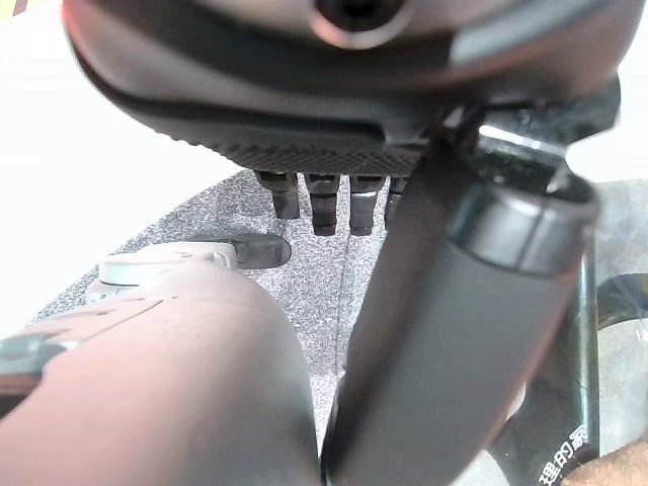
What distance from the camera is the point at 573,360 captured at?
0.37 meters

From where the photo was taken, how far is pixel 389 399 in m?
0.07

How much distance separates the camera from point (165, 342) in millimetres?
138

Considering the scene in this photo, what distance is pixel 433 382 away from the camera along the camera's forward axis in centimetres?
6.5

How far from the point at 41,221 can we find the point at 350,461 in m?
0.66

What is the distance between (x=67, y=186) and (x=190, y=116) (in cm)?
62.6

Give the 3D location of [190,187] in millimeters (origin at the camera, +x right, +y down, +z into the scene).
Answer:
(-266, -124, 559)

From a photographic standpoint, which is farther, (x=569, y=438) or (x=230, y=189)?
(x=230, y=189)

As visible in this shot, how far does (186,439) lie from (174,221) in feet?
1.75

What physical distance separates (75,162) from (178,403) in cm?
59.4

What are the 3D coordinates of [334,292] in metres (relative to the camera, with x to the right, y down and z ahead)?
(-0.005, 0.075, 0.631)

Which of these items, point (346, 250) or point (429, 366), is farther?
point (346, 250)

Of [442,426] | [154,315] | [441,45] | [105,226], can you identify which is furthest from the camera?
[105,226]

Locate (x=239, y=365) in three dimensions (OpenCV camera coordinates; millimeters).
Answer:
(-44, 49, 139)

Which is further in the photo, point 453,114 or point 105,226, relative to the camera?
point 105,226

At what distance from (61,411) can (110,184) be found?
55.8 cm

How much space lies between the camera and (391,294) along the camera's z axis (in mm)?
69

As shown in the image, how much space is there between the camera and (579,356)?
36.9 centimetres

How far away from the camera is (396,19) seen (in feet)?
0.15

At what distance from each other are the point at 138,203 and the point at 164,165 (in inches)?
3.16

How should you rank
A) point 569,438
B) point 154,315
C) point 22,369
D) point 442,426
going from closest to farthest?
point 442,426
point 22,369
point 154,315
point 569,438

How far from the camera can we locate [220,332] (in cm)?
15.4

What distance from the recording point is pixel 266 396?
0.439ft
